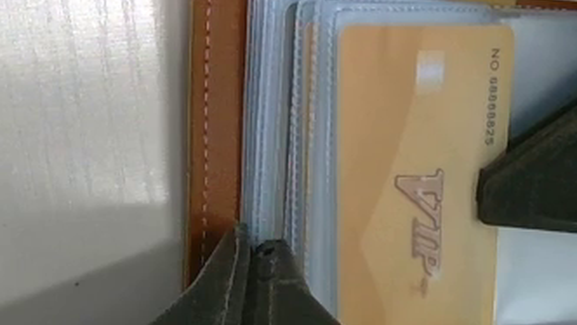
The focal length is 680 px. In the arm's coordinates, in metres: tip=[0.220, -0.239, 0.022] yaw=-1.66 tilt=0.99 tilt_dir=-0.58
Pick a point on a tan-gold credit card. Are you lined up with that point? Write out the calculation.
Tan-gold credit card: at (424, 91)
Going straight down, the gripper lands at: (236, 248)
Error right in the image ≈ 0.041 m
Error up in the image ≈ 0.037 m
Image right, in the arm's axes = (cos(yaw), sin(yaw)) = (cos(-1.66), sin(-1.66)) = (-0.089, -0.996)
Image up, in the arm's axes = (-sin(yaw), cos(yaw)) = (0.996, -0.089)
Move = error right × image right + error up × image up = 0.041 × (-0.089, -0.996) + 0.037 × (0.996, -0.089) = (0.033, -0.044) m
Target = tip + move = (0.220, -0.239) + (0.033, -0.044) = (0.253, -0.283) m
Distance to move = √(0.033² + (-0.044)²) = 0.055 m
Lined up (within 0.02 m)? 0.055 ≥ 0.02, so no
